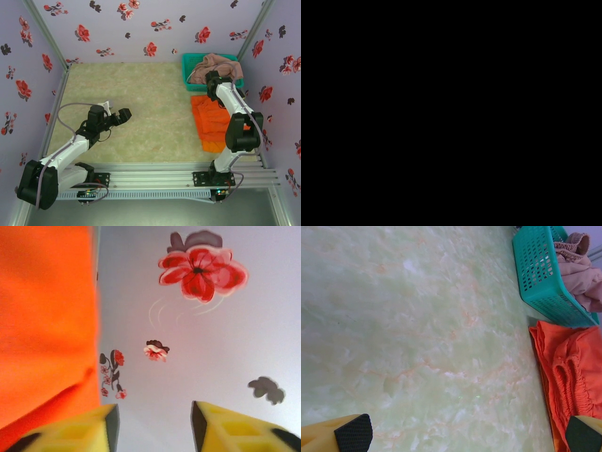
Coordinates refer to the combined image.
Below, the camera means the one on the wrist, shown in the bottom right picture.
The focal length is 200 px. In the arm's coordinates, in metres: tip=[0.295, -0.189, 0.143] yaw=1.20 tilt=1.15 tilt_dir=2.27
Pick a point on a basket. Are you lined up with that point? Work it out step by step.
Basket: pixel (540, 272)
Going straight down, the gripper lands at: (362, 422)
Gap right in the picture ≈ 0.281 m
Gap up in the picture ≈ 0.326 m
Picture right, in the arm's axes = (cos(yaw), sin(yaw)) = (cos(1.20), sin(1.20)) = (0.362, 0.932)
Picture up, in the arm's axes = (-sin(yaw), cos(yaw)) = (-0.932, 0.362)
Move = gap right × picture right + gap up × picture up = 0.281 × (0.362, 0.932) + 0.326 × (-0.932, 0.362) = (-0.202, 0.380) m
Goal = tip + move = (0.295, -0.189) + (-0.202, 0.380) = (0.093, 0.191) m
Distance to move = √((-0.202)² + 0.380²) = 0.430 m
Lined up (within 0.02 m)? 0.430 ≥ 0.02, so no
